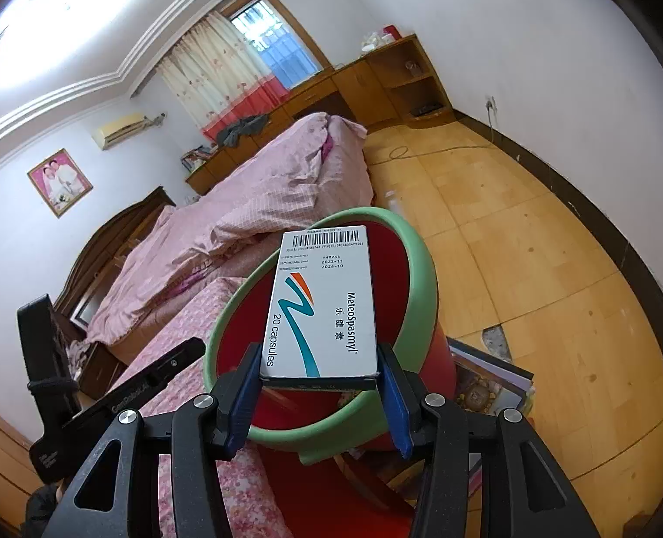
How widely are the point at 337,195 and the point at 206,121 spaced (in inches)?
123.15

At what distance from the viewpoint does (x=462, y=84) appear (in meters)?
1.251

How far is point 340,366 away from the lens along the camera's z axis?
0.326 ft

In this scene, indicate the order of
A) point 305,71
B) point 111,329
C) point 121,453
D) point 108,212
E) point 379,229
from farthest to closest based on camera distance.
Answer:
point 305,71
point 108,212
point 111,329
point 379,229
point 121,453

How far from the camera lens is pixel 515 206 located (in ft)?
3.022

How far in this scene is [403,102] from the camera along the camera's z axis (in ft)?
6.851

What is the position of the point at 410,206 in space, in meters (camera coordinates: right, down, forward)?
(0.404, -0.320, 1.319)

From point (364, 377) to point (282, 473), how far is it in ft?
0.648

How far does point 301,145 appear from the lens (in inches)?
46.26

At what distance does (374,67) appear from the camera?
1873mm

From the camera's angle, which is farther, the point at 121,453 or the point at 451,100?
the point at 451,100

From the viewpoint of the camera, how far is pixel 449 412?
0.221ft

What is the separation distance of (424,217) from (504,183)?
0.448 meters

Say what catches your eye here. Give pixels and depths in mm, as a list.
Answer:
- bin [424, 261]: 185 mm
- white medicine box [324, 304]: 119 mm

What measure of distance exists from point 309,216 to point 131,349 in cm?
144.4

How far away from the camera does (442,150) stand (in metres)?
1.578

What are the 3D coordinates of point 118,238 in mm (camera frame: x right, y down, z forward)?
(-2056, -326, 2000)

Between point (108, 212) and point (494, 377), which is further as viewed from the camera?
point (108, 212)
